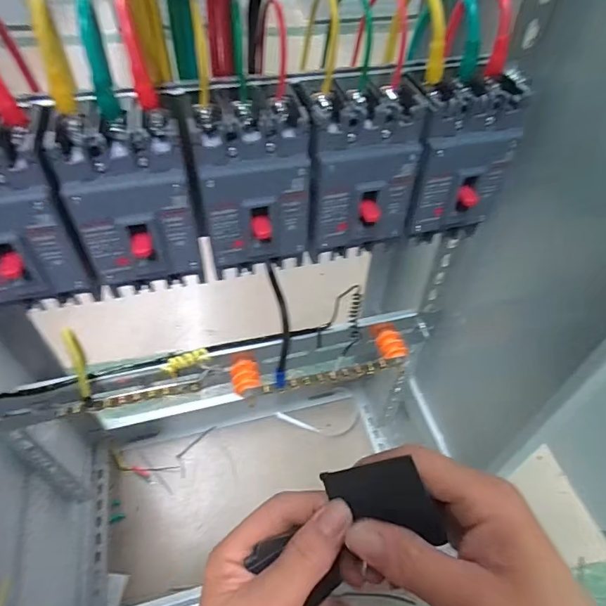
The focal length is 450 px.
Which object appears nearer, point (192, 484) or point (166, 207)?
point (166, 207)

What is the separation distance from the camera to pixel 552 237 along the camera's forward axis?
20.21 inches

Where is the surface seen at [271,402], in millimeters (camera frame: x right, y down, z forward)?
(-71, 221, 993)

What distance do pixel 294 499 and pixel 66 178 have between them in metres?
0.237

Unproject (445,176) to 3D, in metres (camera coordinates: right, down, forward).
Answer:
(0.107, -0.094, 0.335)

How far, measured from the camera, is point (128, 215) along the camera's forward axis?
0.290m

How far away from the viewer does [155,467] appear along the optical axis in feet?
2.889

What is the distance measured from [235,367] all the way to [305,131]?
0.348 m

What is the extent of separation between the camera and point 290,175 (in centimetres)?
29.8

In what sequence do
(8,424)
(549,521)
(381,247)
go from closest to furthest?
1. (8,424)
2. (381,247)
3. (549,521)

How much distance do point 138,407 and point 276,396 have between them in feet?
0.965

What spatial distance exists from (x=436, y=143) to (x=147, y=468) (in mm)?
813

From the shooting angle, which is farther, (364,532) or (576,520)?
(576,520)

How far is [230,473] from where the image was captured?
2.941 feet

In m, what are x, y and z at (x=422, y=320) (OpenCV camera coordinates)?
(0.165, 0.024, 0.616)

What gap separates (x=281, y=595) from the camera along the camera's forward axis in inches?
8.86

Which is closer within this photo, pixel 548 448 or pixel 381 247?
pixel 381 247

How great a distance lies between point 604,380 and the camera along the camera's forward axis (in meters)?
0.789

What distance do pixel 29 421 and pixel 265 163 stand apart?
450mm

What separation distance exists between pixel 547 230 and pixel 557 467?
61.0cm

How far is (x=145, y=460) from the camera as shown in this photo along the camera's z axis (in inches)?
34.87

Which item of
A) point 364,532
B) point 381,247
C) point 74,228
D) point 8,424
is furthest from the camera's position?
point 381,247

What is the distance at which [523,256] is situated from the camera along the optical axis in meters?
0.553
